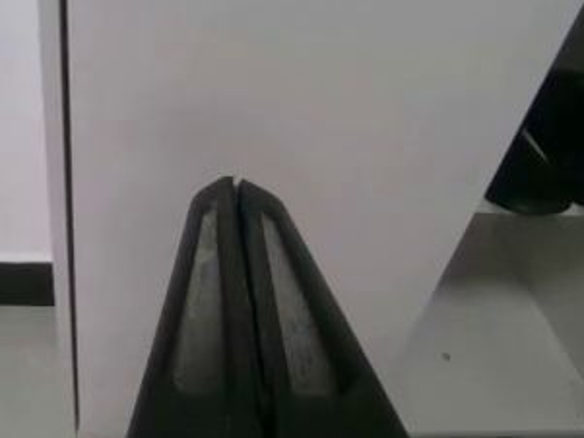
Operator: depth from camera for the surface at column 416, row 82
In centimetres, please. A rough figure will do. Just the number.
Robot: 33
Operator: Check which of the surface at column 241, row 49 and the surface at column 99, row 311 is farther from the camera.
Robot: surface at column 99, row 311
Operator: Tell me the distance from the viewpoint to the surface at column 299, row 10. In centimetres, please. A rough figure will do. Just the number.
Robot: 28
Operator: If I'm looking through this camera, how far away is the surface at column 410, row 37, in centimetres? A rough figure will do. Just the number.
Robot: 31
